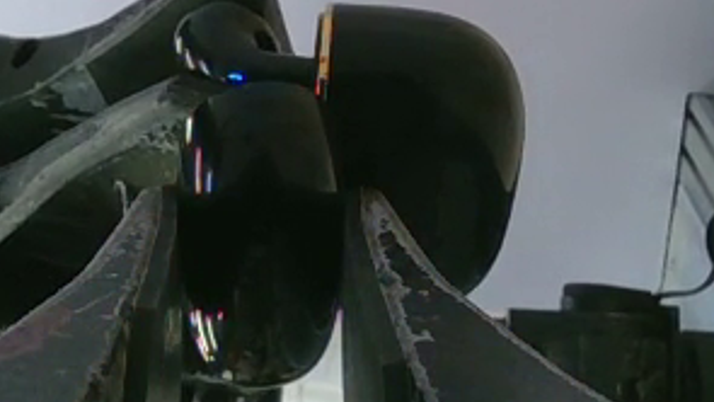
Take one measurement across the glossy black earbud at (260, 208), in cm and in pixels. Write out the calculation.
True size ~ 3.9 cm
Endpoints: (260, 83), (260, 388)
Size in pixels = 388 - 83 = 305 px
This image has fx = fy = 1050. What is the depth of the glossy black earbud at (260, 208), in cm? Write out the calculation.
Depth = focal length * true size / size in pixels = 1050 * 3.9 / 305 = 13.4 cm
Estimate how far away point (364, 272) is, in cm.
11.1
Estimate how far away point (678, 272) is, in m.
0.778
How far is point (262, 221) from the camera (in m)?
0.130
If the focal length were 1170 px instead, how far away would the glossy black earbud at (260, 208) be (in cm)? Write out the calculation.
Depth = focal length * true size / size in pixels = 1170 * 3.9 / 305 = 15.0 cm
